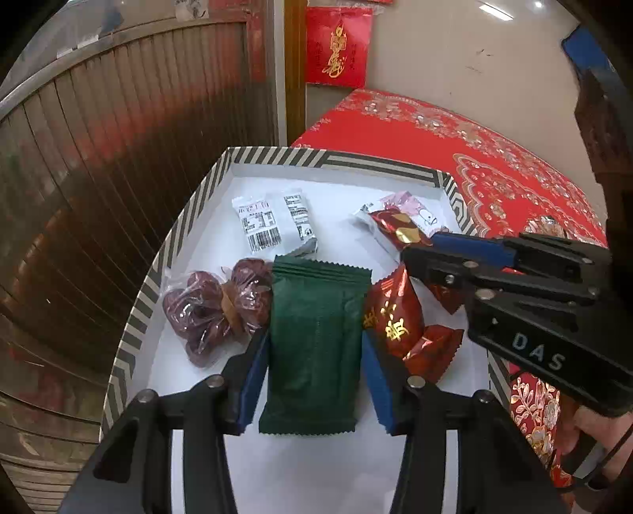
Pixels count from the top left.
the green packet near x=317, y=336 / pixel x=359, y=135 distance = 30.8 cm.
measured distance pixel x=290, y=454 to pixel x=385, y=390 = 7.7 cm.
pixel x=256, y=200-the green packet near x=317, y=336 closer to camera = The green packet near x=317, y=336.
